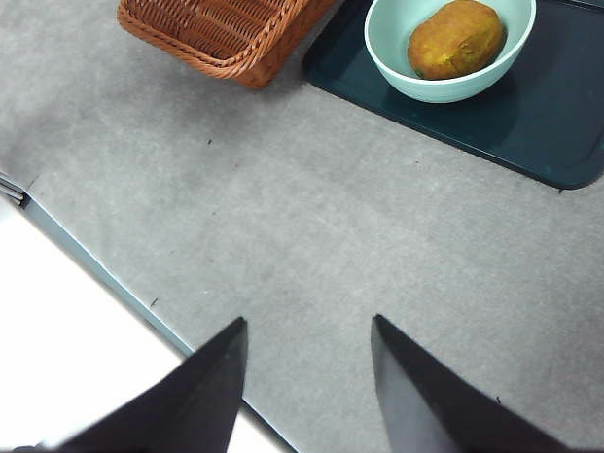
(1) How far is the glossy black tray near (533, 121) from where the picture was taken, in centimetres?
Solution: The glossy black tray near (533, 121) appears at a camera distance of 33.0 cm.
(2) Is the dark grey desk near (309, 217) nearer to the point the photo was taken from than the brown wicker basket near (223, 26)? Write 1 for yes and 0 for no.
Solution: 1
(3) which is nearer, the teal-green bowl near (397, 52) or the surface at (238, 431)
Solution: Of the teal-green bowl near (397, 52) and the surface at (238, 431), the shallower in depth is the surface at (238, 431).
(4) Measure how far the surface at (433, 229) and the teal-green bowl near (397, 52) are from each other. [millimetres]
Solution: The actual distance between the surface at (433, 229) and the teal-green bowl near (397, 52) is close to 155 mm.
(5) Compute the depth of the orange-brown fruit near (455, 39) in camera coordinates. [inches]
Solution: From where the picture was taken, the orange-brown fruit near (455, 39) is about 12.7 in away.
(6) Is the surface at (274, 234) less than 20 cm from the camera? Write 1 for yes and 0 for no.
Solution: 0
